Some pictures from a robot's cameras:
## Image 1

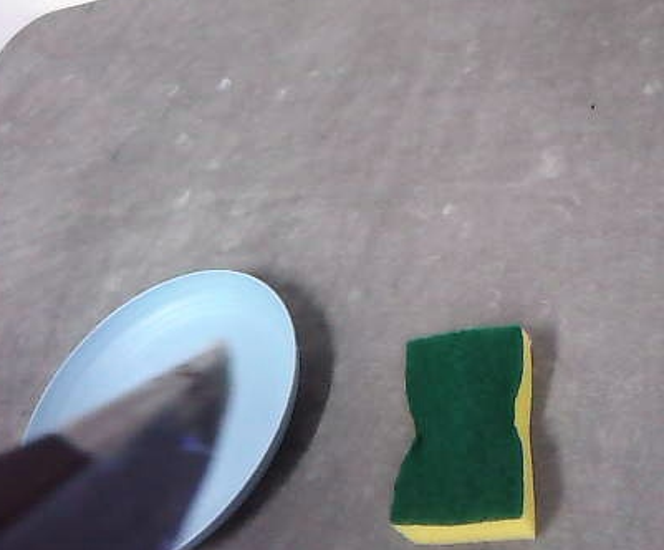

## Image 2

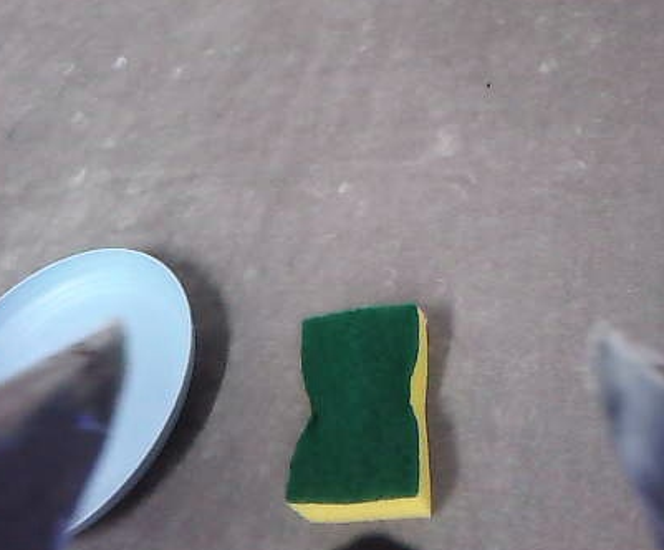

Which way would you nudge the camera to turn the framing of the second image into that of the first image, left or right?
left
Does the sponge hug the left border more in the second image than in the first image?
yes
